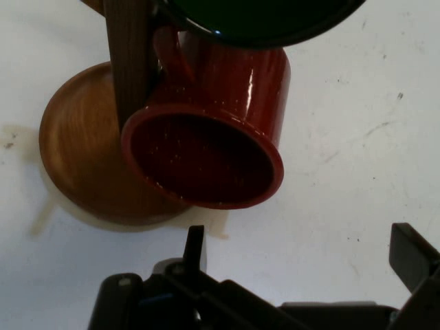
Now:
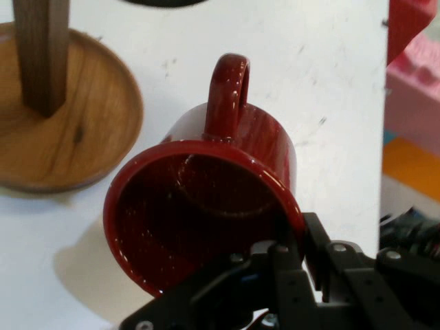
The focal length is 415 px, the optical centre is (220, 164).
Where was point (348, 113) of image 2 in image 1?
[425, 82]
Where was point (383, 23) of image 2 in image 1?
out of view
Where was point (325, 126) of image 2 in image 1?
[403, 102]
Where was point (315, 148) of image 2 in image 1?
[397, 126]
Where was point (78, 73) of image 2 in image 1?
hidden
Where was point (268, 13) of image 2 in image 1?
out of view
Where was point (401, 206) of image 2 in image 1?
out of view
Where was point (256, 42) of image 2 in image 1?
hidden
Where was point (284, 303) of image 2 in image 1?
on the gripper
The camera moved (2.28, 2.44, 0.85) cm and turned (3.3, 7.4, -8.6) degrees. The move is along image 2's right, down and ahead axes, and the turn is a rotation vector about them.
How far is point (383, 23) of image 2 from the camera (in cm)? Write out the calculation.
Match in image 1: out of view, so can't triangulate
Depth: about 53.5 cm
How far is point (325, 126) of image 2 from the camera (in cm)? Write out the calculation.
Match in image 1: (403, 102)
Lens distortion: small
With the camera's turn undone = (403, 102) rotated by (-3.3, -7.4, 8.6) degrees = (347, 151)
Disparity in y = 151 - 126 = 25 px
Pixels from centre = 151 - 164 = -13 px
Depth = (focal length * move down - pixels from centre * move ahead) / disparity = (415 * 2.44 - (-13) * 0.85) / 25 = (1012.6 - (-11.05)) / 25 = 1023.65 / 25 = 40.9 cm
